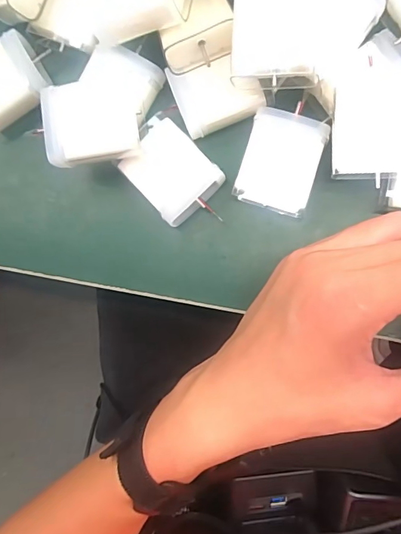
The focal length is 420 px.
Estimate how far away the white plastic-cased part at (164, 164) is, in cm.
24.0
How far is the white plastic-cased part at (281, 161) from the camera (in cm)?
23.4
